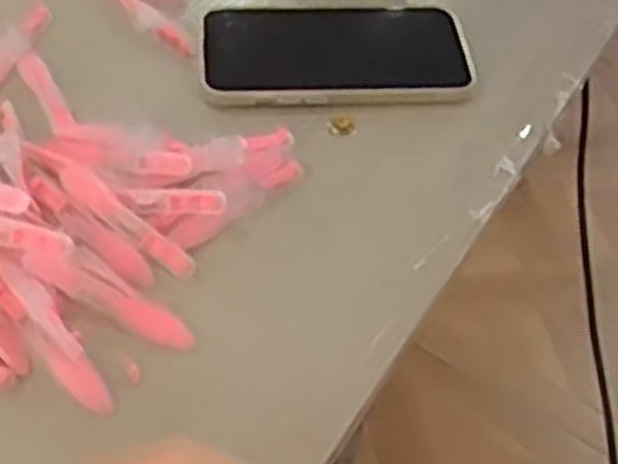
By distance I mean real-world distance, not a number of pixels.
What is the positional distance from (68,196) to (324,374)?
0.459 feet

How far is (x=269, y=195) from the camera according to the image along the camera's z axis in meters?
0.438

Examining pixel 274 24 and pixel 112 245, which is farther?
pixel 274 24

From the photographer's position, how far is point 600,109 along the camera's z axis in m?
1.501

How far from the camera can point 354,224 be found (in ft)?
1.451

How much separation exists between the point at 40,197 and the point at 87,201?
0.026 meters

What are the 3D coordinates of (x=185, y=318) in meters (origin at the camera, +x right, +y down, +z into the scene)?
(-0.053, 0.036, 0.398)

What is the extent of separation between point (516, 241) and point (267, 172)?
89.8 centimetres

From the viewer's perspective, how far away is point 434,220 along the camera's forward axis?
0.447m

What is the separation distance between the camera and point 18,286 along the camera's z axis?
386mm

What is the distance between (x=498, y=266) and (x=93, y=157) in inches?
36.52

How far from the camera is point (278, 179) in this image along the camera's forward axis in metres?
0.440

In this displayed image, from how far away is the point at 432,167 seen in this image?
460 millimetres

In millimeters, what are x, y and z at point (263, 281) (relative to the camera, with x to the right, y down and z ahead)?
(-20, 21, 417)

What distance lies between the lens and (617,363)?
1299 mm

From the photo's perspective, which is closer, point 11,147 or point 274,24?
point 11,147

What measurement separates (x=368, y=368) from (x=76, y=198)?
15.0 centimetres

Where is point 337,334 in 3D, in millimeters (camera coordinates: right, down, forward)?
(12, 43, 408)

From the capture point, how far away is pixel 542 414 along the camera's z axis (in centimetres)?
125.3

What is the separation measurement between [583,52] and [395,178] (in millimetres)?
150
